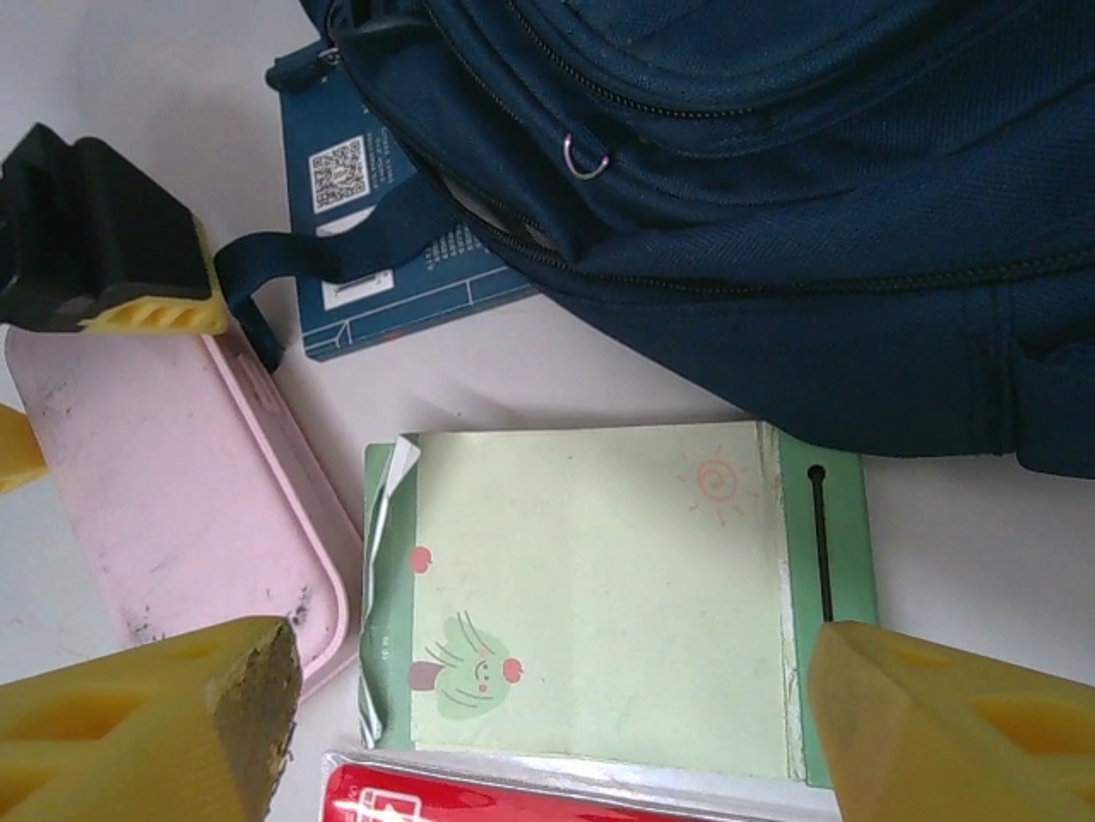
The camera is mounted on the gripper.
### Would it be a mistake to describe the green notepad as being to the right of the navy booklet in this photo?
no

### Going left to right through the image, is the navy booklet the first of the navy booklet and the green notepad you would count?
yes

